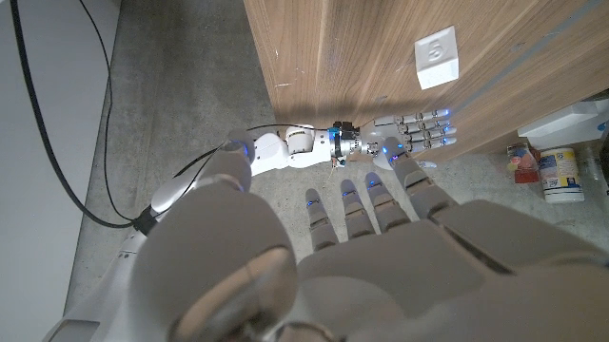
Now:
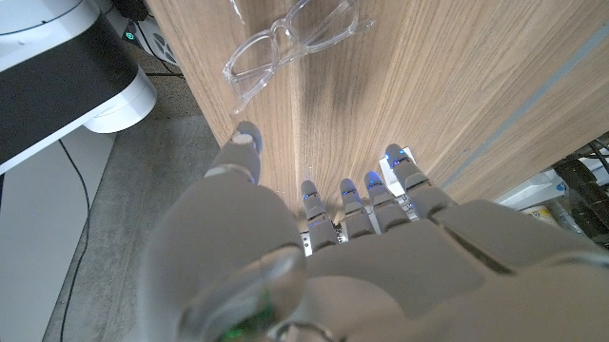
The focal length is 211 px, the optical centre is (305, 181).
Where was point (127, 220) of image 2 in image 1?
[143, 101]
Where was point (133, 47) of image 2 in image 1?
out of view
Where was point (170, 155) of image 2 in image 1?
[181, 35]
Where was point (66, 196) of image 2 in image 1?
[80, 64]
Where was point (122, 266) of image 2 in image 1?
[144, 143]
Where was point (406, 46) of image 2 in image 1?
out of view
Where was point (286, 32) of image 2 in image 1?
out of view
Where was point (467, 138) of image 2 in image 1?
[529, 23]
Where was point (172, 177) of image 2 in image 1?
[185, 61]
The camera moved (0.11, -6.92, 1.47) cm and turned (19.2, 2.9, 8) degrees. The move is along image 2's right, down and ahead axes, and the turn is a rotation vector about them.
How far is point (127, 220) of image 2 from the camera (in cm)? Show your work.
In image 1: (143, 101)
Lens distortion: small, but non-square pixels can throw off triangulation
Estimated depth ~ 101.6 cm
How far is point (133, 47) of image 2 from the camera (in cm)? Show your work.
In image 1: out of view, so can't triangulate
Estimated depth ~ 92.9 cm
